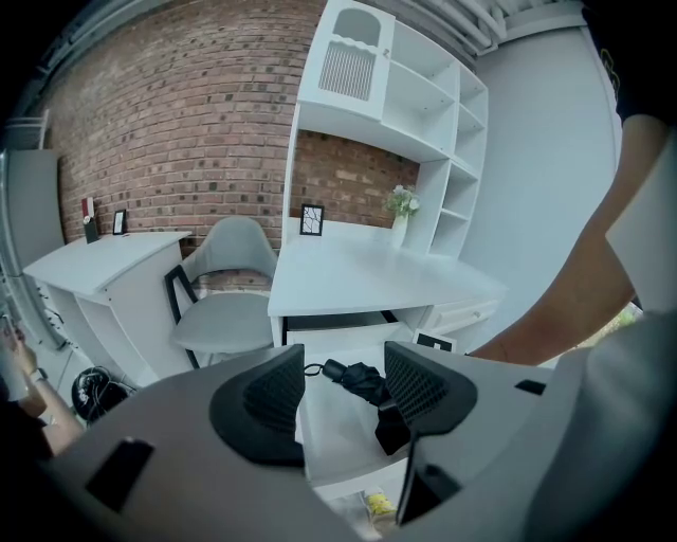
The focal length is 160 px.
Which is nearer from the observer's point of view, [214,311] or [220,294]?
[214,311]

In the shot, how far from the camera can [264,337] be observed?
21.13 inches

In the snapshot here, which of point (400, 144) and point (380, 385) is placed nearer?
point (380, 385)

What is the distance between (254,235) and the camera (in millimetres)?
733

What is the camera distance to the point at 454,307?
1.391ft

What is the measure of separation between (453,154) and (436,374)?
92.2 centimetres

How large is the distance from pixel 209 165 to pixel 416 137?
945mm

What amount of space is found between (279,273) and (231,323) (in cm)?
40.4

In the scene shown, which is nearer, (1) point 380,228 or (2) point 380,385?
(2) point 380,385

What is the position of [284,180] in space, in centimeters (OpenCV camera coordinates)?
(-28.1, -43.4, 71.2)

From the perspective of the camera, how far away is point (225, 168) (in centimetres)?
60.3

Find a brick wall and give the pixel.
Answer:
[180,116]

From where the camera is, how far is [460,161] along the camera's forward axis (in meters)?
0.589

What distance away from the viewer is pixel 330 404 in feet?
0.900

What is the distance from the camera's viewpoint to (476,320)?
20.43 inches

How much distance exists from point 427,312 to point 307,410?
1.216 ft

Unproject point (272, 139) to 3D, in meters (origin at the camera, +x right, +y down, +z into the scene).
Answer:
(-0.327, -0.616, 0.609)

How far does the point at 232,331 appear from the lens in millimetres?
515
